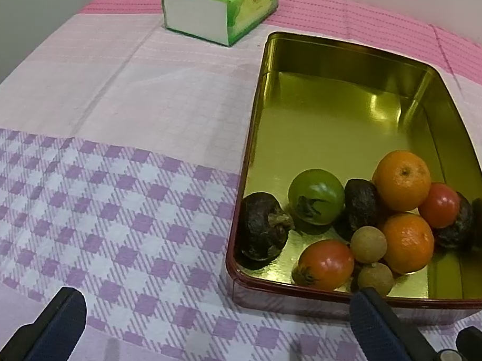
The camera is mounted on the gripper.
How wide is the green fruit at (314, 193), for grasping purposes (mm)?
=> 36 millimeters or so.
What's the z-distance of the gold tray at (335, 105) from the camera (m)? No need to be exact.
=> Roughly 0.29 meters from the viewpoint.
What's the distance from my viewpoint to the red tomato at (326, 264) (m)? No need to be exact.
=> Somewhere near 0.17 meters.
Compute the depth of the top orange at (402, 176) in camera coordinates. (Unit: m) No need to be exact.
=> It's about 0.17 meters away.
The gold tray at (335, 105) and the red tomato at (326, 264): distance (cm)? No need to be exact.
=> 17 centimeters or so.
